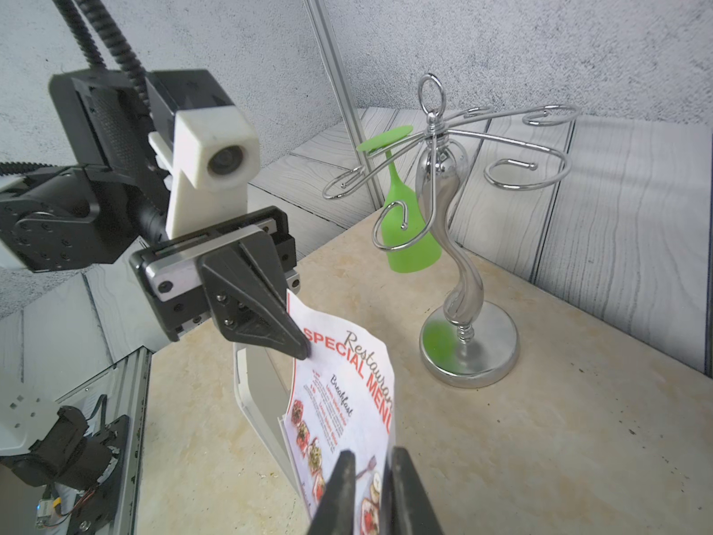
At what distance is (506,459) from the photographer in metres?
0.32

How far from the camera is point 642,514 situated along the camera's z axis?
253 mm

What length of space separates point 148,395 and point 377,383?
72.4cm

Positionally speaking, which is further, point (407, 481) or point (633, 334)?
point (633, 334)

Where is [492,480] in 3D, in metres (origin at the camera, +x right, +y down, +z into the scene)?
(0.154, 0.223, 0.316)

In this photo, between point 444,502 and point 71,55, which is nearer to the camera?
point 444,502

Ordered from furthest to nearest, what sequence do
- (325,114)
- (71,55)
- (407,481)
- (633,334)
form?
(325,114)
(71,55)
(633,334)
(407,481)

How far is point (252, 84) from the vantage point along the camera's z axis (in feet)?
2.21

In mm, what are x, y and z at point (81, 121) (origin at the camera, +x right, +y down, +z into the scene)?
(-168, -83, 200)

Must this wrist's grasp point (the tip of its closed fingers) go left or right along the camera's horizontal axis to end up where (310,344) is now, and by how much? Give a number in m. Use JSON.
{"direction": "left", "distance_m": 0.031}

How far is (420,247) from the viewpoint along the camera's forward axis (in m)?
0.40

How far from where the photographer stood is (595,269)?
15.42 inches

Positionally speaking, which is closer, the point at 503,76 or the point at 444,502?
the point at 444,502

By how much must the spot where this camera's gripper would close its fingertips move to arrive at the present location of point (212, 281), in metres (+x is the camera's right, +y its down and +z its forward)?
(-0.089, -0.047, 0.086)

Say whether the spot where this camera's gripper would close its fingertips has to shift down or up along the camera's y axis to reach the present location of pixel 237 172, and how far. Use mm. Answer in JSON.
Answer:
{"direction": "up", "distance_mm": 101}

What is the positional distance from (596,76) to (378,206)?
60.6 centimetres

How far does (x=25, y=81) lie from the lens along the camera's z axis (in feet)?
1.77

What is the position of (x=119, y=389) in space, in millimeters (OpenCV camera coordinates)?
(-509, 247, 666)

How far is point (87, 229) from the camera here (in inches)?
8.94

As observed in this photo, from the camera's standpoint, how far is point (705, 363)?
31.2 centimetres

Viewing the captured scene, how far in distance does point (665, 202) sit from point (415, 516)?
0.40 meters

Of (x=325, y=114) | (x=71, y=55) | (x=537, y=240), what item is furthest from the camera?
(x=325, y=114)

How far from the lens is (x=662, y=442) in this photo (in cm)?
28.3

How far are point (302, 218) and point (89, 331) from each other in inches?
21.04

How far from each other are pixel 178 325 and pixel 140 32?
2.040 ft

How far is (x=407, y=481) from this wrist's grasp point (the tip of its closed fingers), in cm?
2.3

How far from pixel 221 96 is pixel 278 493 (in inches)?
17.08
